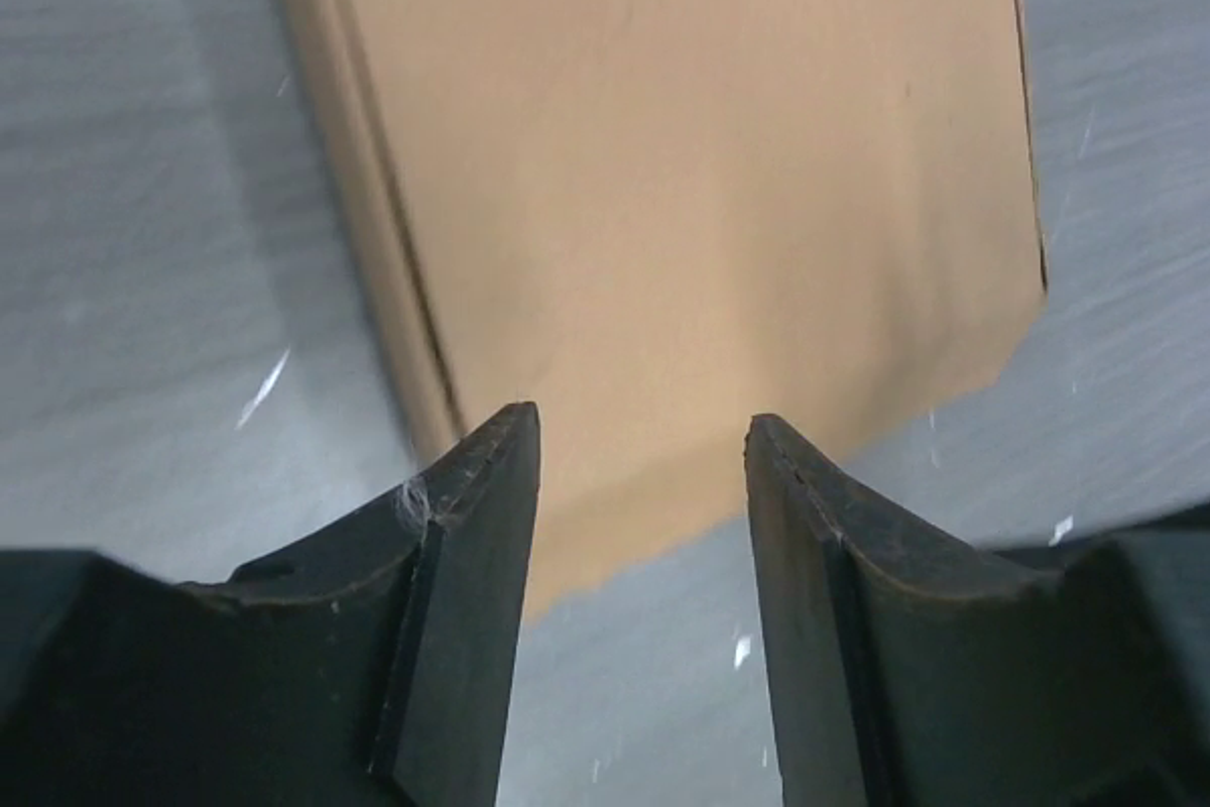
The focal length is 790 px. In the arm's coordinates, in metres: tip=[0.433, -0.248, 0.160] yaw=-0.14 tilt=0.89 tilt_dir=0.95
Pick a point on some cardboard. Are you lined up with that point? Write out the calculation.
Cardboard: at (670, 109)
Going straight down, the gripper lands at: (488, 352)
Error right in the image ≈ 0.058 m
Error up in the image ≈ 0.071 m
Image right, in the arm's axes = (cos(yaw), sin(yaw)) = (cos(-0.14), sin(-0.14)) = (0.990, -0.140)
Image up, in the arm's axes = (-sin(yaw), cos(yaw)) = (0.140, 0.990)
Move = error right × image right + error up × image up = 0.058 × (0.990, -0.140) + 0.071 × (0.140, 0.990) = (0.067, 0.062) m
New position = tip + move = (0.433, -0.248) + (0.067, 0.062) = (0.500, -0.186) m
Length of the move = √(0.067² + 0.062²) = 0.091 m
Lined up (within 0.02 m)? 0.091 ≥ 0.02, so no
